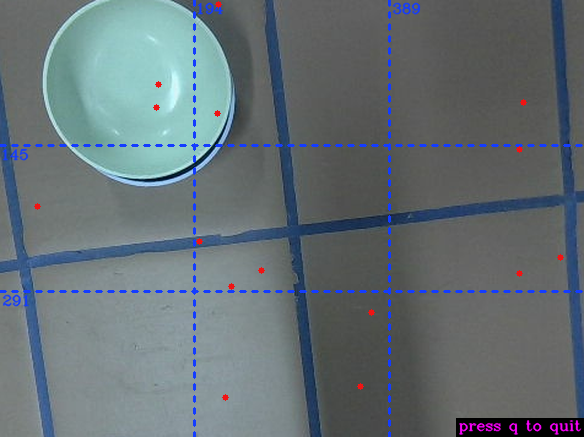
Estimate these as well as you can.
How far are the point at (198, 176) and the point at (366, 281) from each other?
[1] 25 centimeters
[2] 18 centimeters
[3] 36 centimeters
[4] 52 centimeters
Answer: [2] 18 centimeters
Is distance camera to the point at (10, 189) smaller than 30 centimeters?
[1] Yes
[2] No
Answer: [2] No
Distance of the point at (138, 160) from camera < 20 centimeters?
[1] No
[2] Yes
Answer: [1] No
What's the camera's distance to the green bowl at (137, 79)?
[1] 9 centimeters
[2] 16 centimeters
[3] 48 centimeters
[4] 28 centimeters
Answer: [3] 48 centimeters
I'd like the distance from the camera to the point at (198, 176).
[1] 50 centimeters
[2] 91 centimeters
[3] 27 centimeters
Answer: [1] 50 centimeters
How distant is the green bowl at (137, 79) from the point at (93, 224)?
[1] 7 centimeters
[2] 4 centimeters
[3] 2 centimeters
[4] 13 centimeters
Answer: [4] 13 centimeters
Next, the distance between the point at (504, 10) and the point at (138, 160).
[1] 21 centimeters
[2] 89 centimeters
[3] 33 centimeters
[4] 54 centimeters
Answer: [3] 33 centimeters
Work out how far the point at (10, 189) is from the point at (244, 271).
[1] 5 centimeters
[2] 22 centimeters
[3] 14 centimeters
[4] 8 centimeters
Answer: [2] 22 centimeters
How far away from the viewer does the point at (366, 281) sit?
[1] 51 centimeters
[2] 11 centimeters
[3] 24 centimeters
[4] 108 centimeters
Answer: [1] 51 centimeters
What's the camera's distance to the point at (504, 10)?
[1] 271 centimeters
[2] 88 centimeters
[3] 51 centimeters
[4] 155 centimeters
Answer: [3] 51 centimeters
